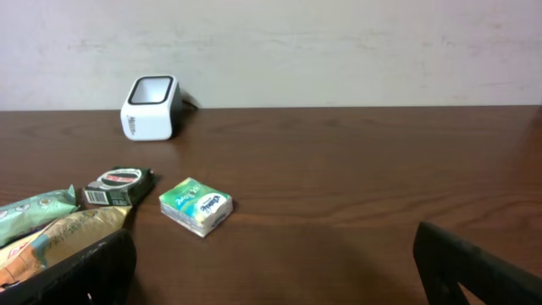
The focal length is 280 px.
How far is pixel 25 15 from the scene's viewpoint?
54.4 cm

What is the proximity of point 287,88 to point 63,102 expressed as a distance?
526 millimetres

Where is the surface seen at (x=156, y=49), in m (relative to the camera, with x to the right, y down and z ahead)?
(-0.232, -0.210, 0.565)

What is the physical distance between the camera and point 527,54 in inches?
20.98

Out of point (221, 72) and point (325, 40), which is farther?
point (221, 72)

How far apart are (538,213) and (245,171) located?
1.191 feet

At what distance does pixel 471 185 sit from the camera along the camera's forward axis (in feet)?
1.190

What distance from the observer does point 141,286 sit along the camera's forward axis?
0.862 feet

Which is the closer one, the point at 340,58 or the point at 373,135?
the point at 373,135

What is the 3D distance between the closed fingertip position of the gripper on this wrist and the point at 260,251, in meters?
0.209

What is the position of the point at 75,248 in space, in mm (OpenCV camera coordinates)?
(-180, 91, 254)

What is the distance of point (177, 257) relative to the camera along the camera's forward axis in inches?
11.39

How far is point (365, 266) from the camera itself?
270mm

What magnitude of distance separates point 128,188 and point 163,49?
0.339 meters

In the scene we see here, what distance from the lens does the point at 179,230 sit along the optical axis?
320mm

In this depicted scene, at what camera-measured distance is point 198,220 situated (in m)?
0.295

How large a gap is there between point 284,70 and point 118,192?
0.388 m

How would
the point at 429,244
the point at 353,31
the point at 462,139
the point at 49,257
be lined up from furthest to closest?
the point at 353,31, the point at 462,139, the point at 49,257, the point at 429,244

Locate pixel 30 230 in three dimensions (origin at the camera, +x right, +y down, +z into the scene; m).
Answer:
(-0.262, 0.088, 0.299)

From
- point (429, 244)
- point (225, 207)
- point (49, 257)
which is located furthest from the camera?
point (225, 207)

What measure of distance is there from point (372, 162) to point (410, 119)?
7.31 inches

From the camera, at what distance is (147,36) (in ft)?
1.808

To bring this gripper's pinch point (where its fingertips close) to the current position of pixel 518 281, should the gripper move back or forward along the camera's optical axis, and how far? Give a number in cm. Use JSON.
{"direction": "back", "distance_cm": 3.5}

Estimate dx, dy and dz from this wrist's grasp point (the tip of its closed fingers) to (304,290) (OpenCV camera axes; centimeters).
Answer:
(3.3, 9.3, 15.8)

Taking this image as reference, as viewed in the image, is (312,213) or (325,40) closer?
(312,213)

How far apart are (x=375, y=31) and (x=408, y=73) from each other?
0.114 m

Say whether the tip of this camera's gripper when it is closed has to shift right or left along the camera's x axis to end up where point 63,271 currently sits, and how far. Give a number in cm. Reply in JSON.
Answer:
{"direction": "left", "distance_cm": 4.8}
